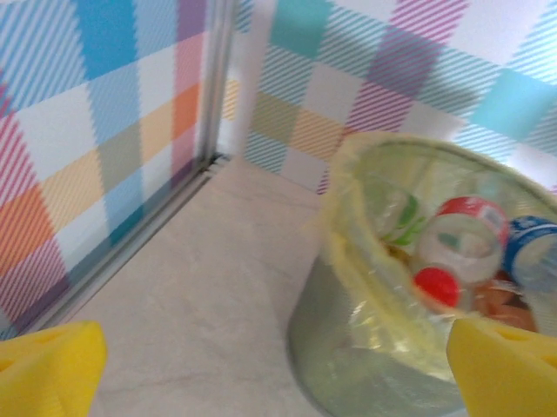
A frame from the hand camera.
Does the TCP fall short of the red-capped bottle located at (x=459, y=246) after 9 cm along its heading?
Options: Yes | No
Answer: Yes
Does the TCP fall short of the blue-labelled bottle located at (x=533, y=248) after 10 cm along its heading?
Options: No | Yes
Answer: Yes
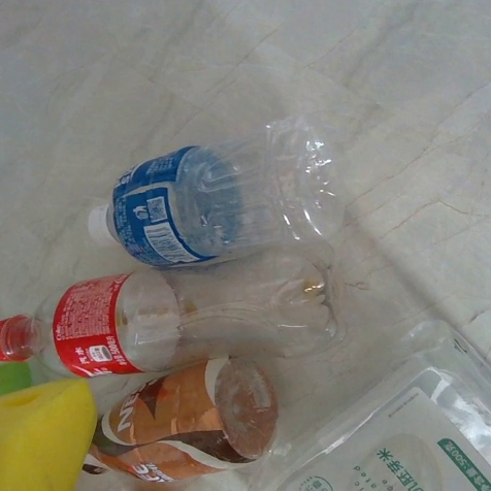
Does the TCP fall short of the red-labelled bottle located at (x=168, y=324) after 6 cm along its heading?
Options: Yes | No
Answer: Yes
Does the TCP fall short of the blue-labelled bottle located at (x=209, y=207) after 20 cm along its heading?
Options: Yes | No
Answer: No
